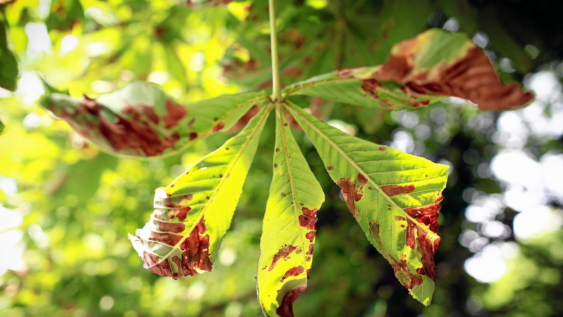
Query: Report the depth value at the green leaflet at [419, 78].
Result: The depth at the green leaflet at [419, 78] is 211 mm.
